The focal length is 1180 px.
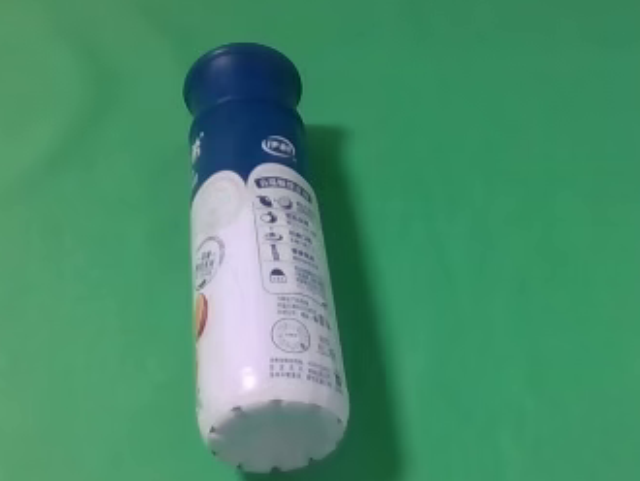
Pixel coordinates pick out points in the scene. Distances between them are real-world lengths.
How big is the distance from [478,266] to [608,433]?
0.286ft

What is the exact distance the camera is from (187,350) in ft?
1.439

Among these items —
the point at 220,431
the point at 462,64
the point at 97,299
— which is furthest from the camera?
the point at 462,64

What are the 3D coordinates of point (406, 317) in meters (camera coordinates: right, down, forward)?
(0.033, 0.029, 0.444)

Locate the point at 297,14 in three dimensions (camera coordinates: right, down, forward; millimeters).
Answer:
(-11, -109, 573)

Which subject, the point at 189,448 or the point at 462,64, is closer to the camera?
the point at 189,448

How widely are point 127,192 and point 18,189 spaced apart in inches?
1.75

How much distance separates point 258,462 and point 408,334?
85 mm

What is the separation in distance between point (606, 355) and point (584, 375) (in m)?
0.013

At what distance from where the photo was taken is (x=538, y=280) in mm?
456

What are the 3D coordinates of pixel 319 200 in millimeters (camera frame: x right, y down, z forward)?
(0, -16, 487)

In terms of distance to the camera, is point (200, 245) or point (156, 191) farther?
point (156, 191)

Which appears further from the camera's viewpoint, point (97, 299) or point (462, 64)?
point (462, 64)

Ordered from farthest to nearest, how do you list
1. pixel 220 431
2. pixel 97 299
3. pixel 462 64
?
pixel 462 64 → pixel 97 299 → pixel 220 431

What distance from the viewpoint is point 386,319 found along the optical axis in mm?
445

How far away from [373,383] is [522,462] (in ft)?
0.199

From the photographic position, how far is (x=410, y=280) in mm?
457

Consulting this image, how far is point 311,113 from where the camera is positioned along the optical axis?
52.5 cm

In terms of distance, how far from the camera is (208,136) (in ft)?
1.496

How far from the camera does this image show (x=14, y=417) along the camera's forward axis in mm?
421

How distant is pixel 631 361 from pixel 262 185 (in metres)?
0.149

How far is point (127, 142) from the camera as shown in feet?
1.690

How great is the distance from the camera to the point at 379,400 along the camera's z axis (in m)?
0.419
